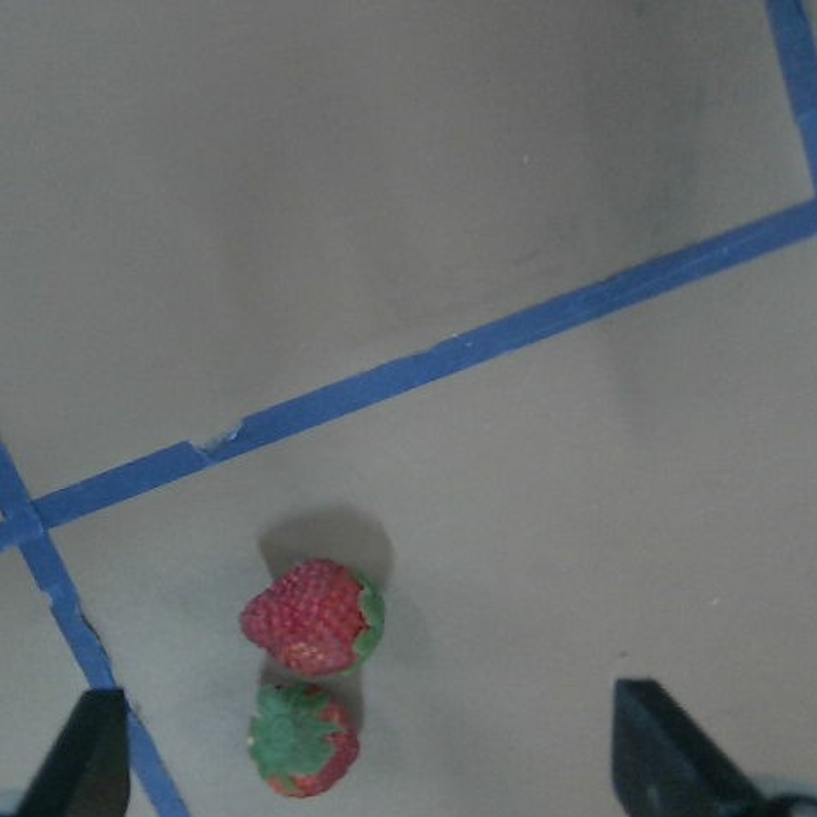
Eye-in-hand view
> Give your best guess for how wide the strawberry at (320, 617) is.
3.2 centimeters
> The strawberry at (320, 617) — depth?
20.9 centimeters
